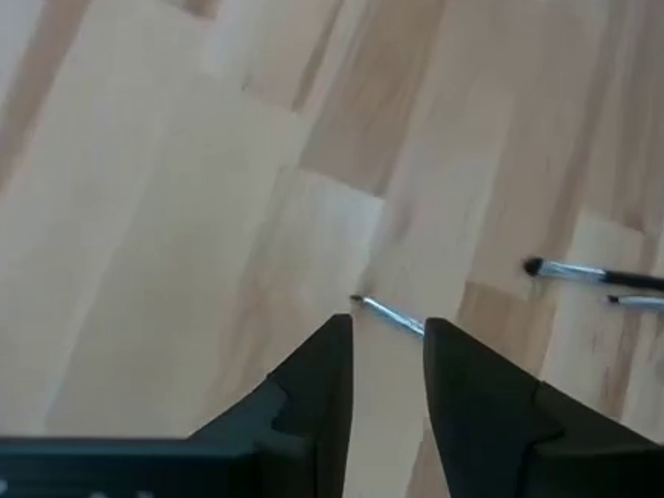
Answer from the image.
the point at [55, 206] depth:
7.2 inches.
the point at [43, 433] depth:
6.7 inches.
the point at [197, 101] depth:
7.7 inches.
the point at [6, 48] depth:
7.3 inches.
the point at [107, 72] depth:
7.5 inches.
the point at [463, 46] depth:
8.7 inches.
